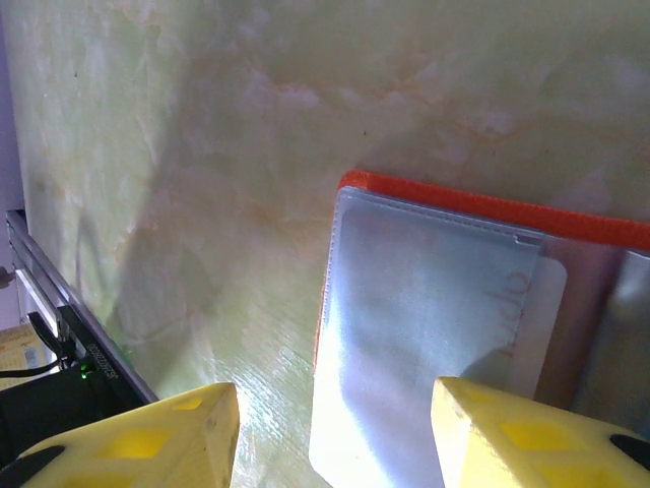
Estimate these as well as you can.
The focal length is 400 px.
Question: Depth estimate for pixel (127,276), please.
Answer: Estimated at 249 mm.

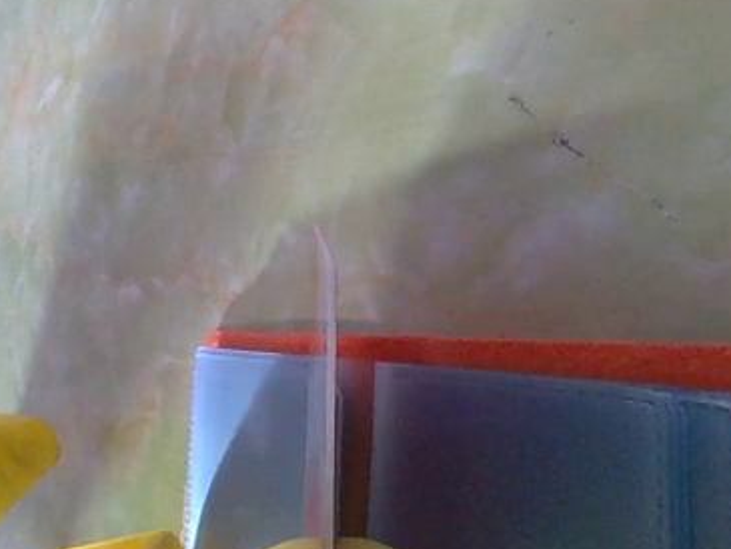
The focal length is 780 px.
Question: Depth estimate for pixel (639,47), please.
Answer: Estimated at 112 mm.

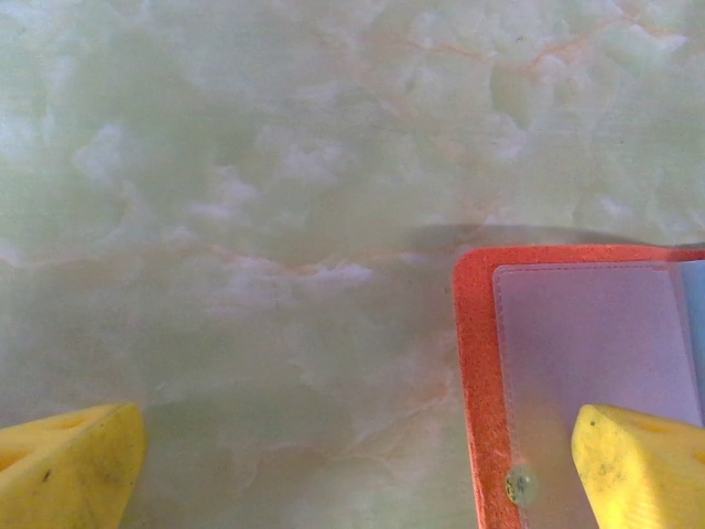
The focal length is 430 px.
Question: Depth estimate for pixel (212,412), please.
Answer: Estimated at 99 mm.

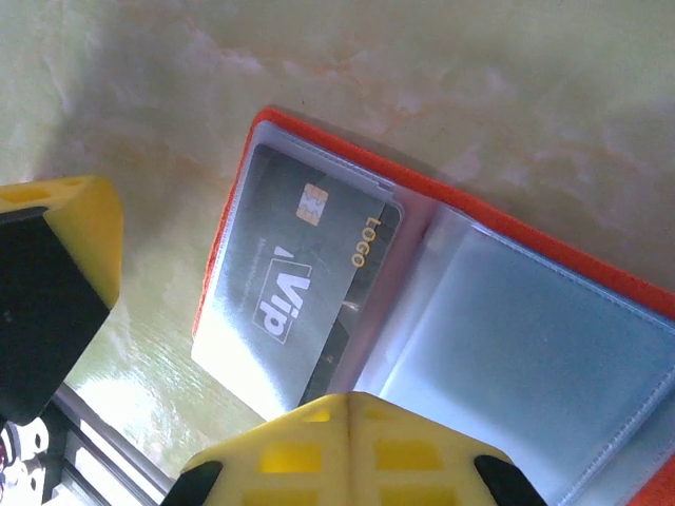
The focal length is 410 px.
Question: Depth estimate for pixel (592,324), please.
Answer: Estimated at 98 mm.

